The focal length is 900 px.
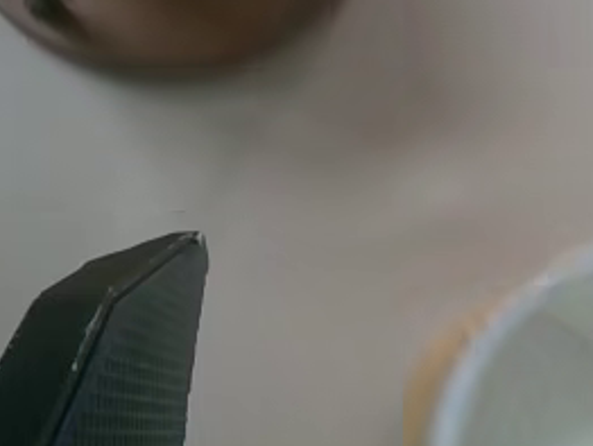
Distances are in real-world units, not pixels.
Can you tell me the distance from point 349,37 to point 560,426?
0.10 meters

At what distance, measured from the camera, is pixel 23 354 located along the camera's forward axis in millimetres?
73

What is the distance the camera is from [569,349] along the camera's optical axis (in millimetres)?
203

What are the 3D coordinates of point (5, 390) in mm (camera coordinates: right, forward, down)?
(-21, 69, 12)

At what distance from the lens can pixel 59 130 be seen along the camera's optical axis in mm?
205

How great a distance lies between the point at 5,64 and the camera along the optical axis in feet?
0.67

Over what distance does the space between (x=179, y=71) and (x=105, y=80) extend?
0.055 ft

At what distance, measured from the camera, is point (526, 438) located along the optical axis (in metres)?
0.20

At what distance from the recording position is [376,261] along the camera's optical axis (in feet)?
0.68

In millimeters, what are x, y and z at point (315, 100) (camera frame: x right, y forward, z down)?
(5, 210, -29)

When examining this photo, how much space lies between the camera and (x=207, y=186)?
206mm

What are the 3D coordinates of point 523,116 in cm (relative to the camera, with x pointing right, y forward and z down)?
(5.6, 21.5, -2.6)

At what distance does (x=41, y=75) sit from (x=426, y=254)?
0.10 metres

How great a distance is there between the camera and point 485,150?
0.21m

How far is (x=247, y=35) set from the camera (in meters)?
0.21
